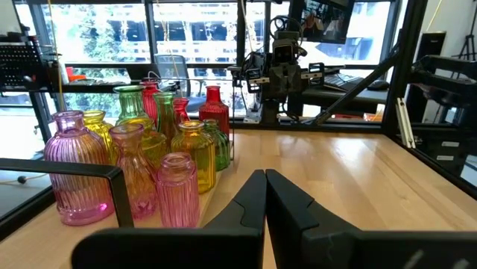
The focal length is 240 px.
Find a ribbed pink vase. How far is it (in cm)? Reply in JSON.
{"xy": [176, 183], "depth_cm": 26.0}
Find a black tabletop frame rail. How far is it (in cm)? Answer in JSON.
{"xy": [35, 205], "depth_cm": 35.9}
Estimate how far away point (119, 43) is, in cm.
313.9
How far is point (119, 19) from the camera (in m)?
3.05
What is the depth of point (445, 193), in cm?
42.6
